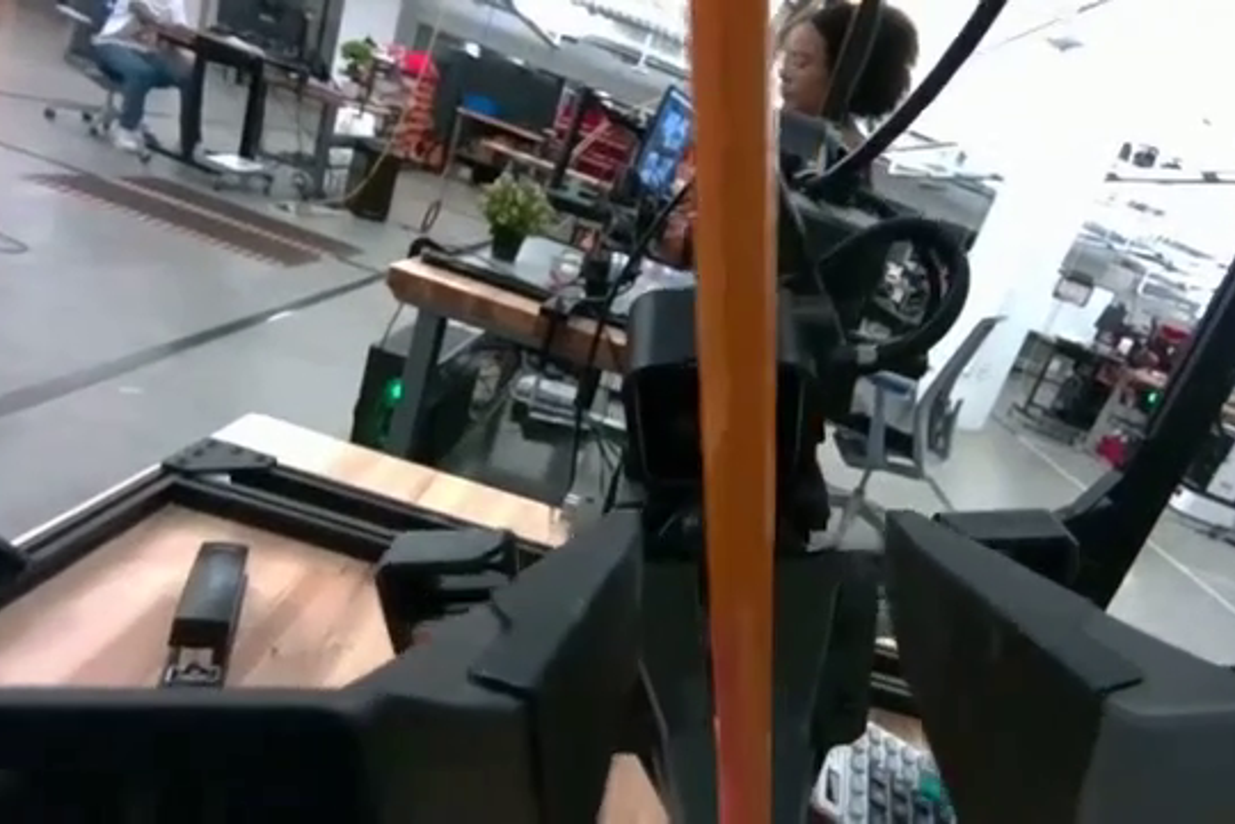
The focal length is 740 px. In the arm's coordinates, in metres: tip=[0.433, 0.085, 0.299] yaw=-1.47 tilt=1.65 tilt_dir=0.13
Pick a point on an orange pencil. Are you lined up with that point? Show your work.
Orange pencil: at (730, 413)
Going straight down, the gripper lands: below the image
Gap right in the image ≈ -0.014 m
Gap up in the image ≈ -0.011 m (measured parallel to the ground, though from here the point appears above the landing spot)
Image right, in the arm's axes = (cos(yaw), sin(yaw)) = (cos(-1.47), sin(-1.47)) = (0.101, -0.995)
Image up, in the arm's axes = (-sin(yaw), cos(yaw)) = (0.995, 0.101)
Move = gap right × image right + gap up × image up = -0.014 × (0.101, -0.995) + (-0.011) × (0.995, 0.101) = (-0.012, 0.013) m
Goal = tip + move = (0.433, 0.085) + (-0.012, 0.013) = (0.421, 0.098) m
Distance to move = √((-0.012)² + 0.013²) = 0.018 m
Lined up (within 0.02 m)? 0.018 < 0.02, so yes
